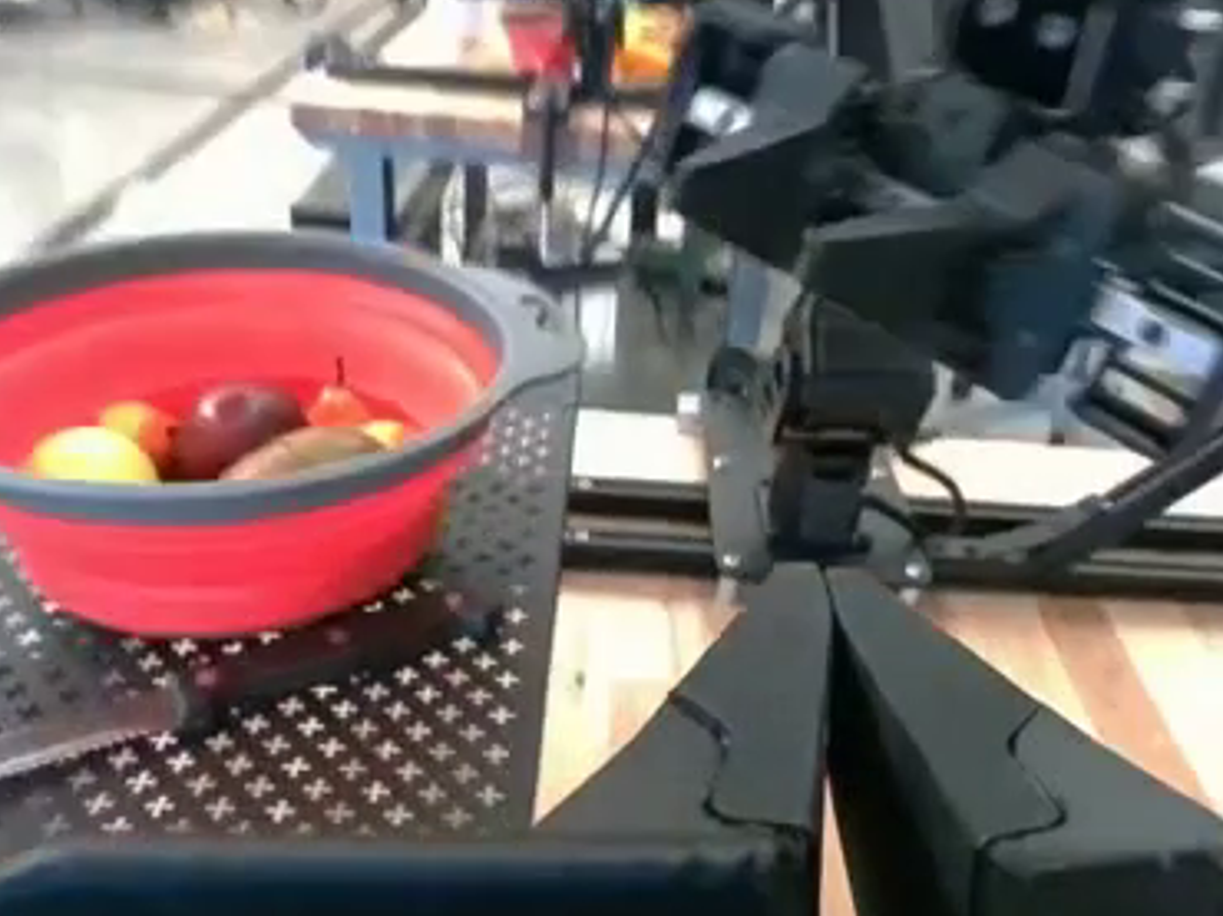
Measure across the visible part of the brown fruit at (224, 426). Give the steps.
Actual size ≈ 4.7 cm
Edges: (168, 460), (285, 391)
Apparent size = √((285 - 168)² + (460 - 391)²) = 136 px
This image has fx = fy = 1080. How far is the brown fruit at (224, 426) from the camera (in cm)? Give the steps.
Depth = focal length × actual size / apparent size = 1080 × 4.7 / 136 = 37.3 cm
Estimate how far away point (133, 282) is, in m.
0.410
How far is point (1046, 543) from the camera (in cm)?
64.1
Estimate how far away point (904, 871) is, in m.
0.075
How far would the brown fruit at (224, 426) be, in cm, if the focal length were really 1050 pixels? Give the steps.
Depth = focal length × actual size / apparent size = 1050 × 4.7 / 136 = 36.3 cm
